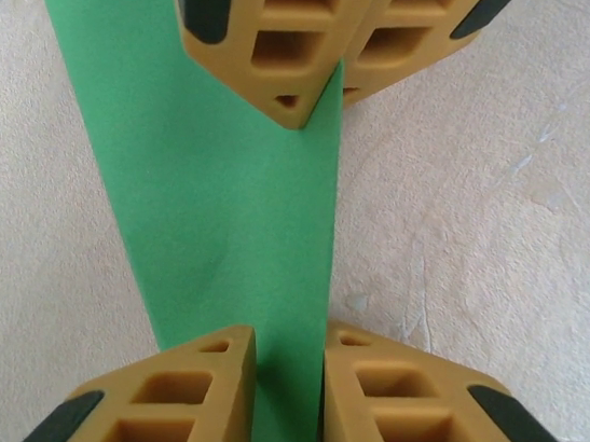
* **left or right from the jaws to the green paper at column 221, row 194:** left
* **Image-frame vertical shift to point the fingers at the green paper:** up
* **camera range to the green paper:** 0.11 m
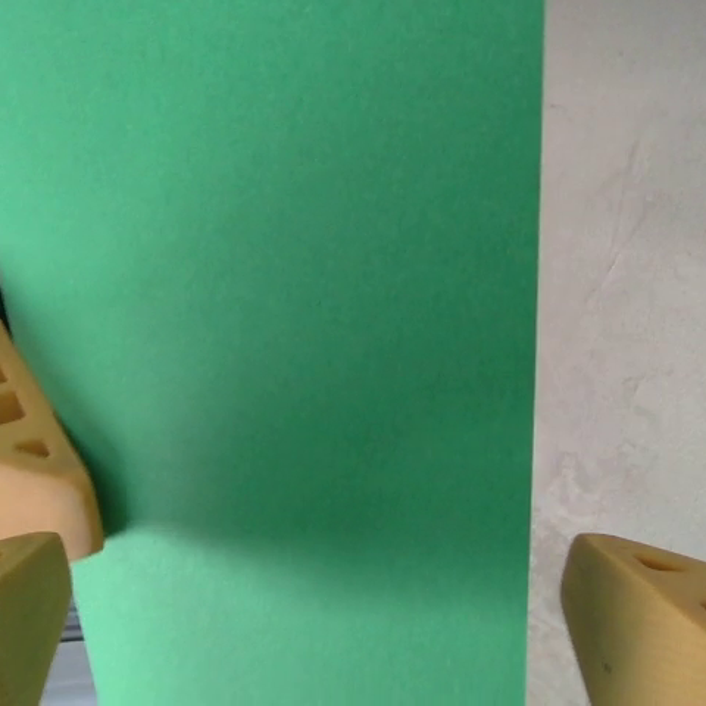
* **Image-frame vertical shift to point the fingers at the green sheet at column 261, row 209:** up
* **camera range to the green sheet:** 0.08 m
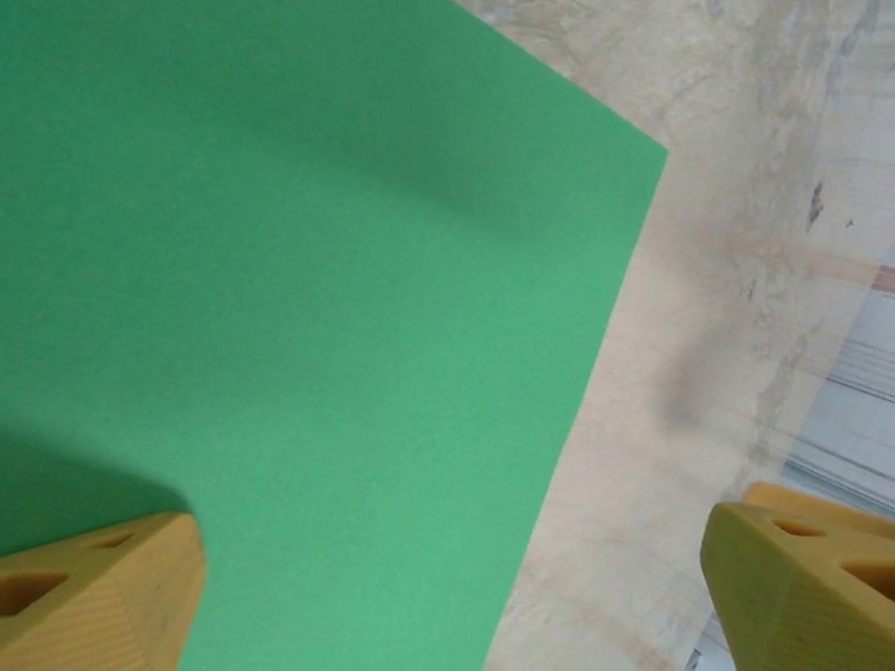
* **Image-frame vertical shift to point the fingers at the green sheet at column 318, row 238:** up
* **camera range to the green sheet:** 0.09 m
